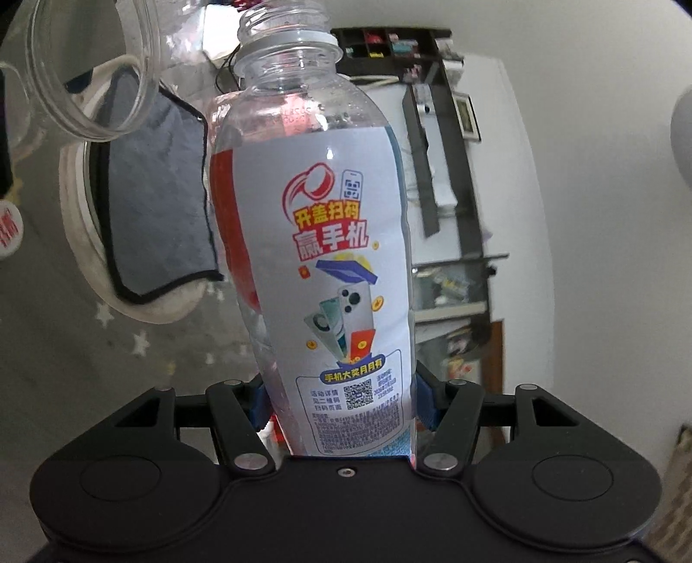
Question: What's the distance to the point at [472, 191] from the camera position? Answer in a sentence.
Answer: Its depth is about 204 cm.

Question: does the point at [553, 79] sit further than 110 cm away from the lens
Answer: Yes.

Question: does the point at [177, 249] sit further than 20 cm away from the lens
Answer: Yes.

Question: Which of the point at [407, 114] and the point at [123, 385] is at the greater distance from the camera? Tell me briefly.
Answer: Probably the point at [407, 114].

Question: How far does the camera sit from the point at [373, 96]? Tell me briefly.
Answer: Maybe 222 cm.

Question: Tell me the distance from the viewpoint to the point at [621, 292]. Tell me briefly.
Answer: Estimated at 156 cm.

